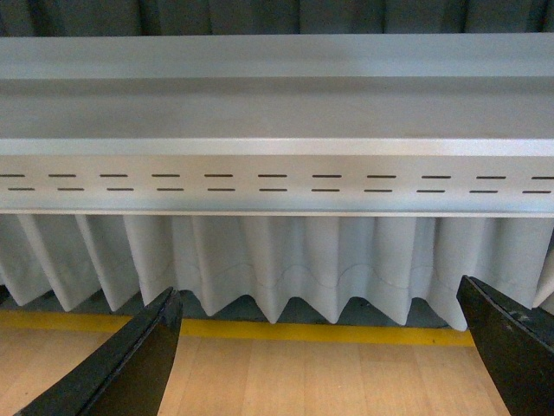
Which is farther from the spot the photo was taken from, the point at x=523, y=345 or the point at x=287, y=340?
point at x=287, y=340

Which is farther from the spot the photo was taken from, the point at x=256, y=276 or the point at x=130, y=387?
point at x=256, y=276

Which is farther from the spot the photo was taken from, the point at x=232, y=304 or the point at x=61, y=381?
point at x=232, y=304

